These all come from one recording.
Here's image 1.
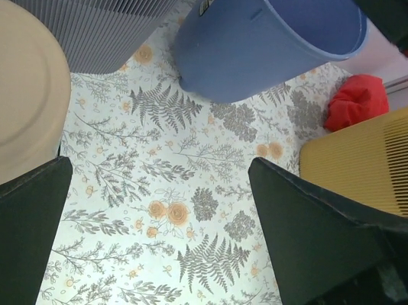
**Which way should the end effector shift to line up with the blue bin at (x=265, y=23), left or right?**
right

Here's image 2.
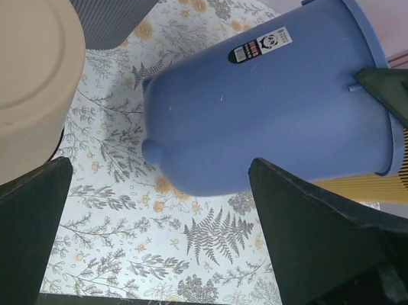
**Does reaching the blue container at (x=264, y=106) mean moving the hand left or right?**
right

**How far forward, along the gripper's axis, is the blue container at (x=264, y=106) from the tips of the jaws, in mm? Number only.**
135

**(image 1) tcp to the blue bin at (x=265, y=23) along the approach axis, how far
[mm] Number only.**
261

